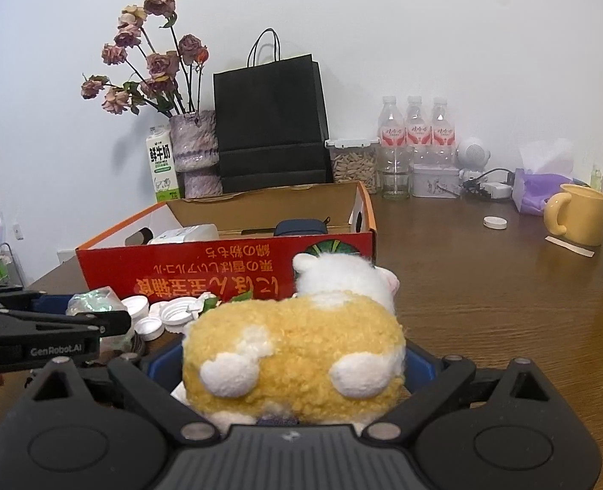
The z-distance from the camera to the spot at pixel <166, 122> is 32.8 in.
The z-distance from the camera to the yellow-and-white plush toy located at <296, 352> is 3.6 in.
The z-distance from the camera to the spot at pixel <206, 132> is 28.3 in.
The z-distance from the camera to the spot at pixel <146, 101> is 26.6 in.
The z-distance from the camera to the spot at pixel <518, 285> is 10.9 in.
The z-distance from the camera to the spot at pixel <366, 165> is 26.3 in.
